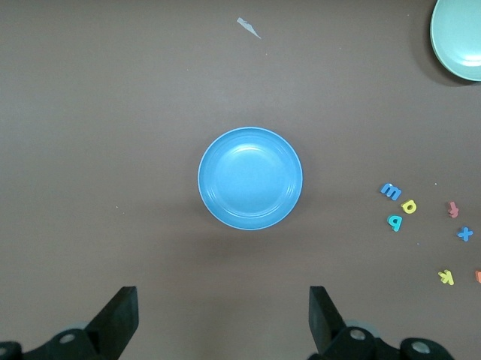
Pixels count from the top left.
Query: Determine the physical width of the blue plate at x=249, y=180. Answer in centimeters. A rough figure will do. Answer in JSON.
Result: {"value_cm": 20}
